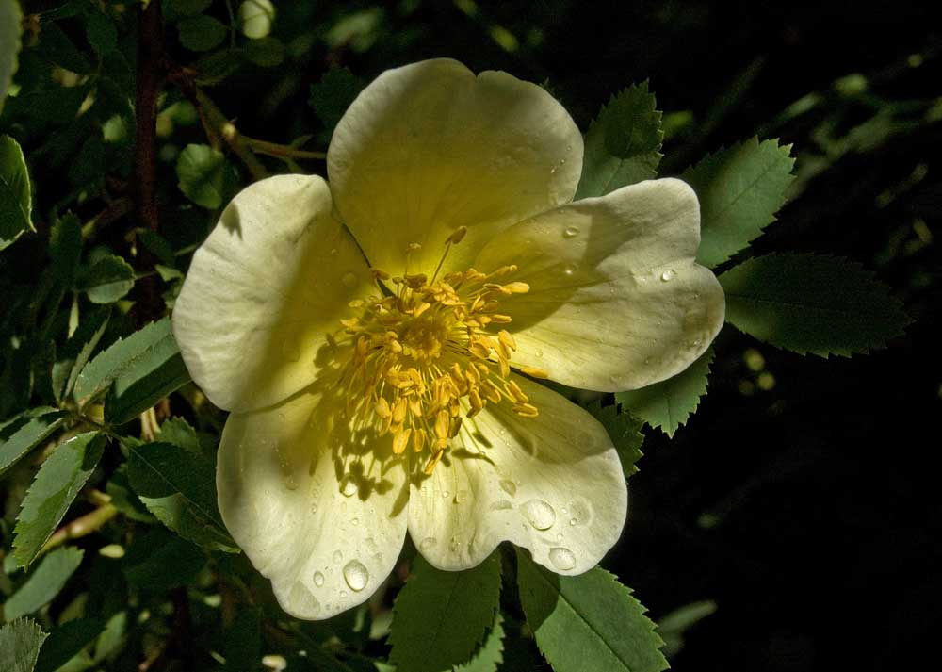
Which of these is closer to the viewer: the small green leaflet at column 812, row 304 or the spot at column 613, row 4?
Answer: the small green leaflet at column 812, row 304
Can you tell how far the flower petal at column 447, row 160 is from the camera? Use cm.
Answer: around 14.7 cm
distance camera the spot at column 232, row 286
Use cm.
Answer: around 13.4 cm
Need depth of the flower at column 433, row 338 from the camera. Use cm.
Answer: around 16.4 cm
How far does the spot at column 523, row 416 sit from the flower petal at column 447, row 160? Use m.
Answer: around 0.031 m
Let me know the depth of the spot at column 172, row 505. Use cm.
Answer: around 14.5 cm
